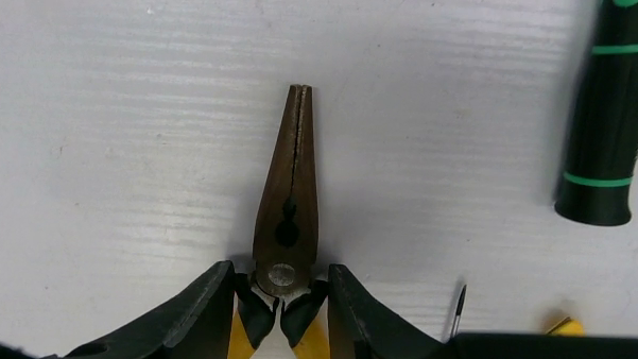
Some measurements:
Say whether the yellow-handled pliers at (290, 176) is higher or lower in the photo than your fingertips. Higher.
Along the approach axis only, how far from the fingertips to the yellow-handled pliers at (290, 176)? Approx. 0.009 m.
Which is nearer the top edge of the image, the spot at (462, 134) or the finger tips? The spot at (462, 134).
